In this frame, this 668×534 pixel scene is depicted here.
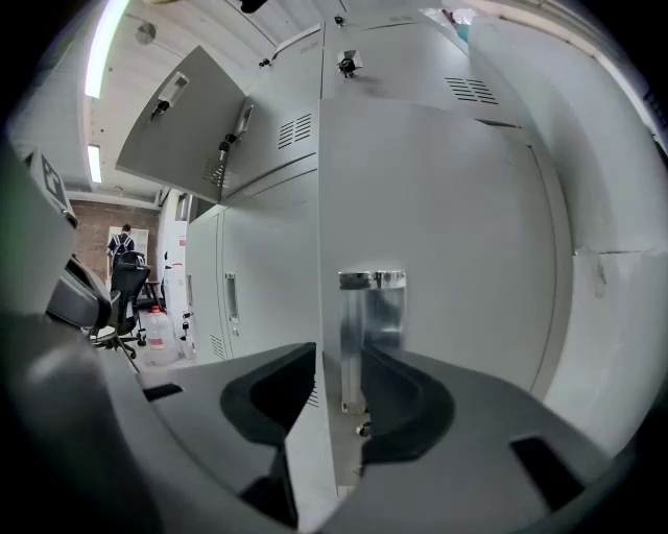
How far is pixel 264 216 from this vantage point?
24.6cm

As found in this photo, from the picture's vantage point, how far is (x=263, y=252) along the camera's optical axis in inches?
9.73

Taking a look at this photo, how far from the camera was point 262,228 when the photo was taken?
9.75 inches

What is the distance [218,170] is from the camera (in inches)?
11.83

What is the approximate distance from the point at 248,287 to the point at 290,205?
164 millimetres

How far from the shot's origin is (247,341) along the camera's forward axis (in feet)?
0.91

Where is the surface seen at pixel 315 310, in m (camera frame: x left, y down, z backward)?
(0.030, 0.056, -0.207)

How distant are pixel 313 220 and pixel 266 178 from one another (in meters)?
0.14

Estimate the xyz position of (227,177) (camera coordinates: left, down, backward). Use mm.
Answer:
(264, -218, -300)

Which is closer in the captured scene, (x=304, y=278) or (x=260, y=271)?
(x=304, y=278)

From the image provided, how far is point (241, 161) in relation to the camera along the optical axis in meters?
0.28

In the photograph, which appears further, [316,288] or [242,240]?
[242,240]

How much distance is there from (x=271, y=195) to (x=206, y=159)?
0.785ft

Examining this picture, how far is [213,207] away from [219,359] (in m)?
0.41

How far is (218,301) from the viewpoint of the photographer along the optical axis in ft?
1.05

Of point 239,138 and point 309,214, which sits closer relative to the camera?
point 309,214

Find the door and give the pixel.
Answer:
(449, 209)

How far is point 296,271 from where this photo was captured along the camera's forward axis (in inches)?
8.60
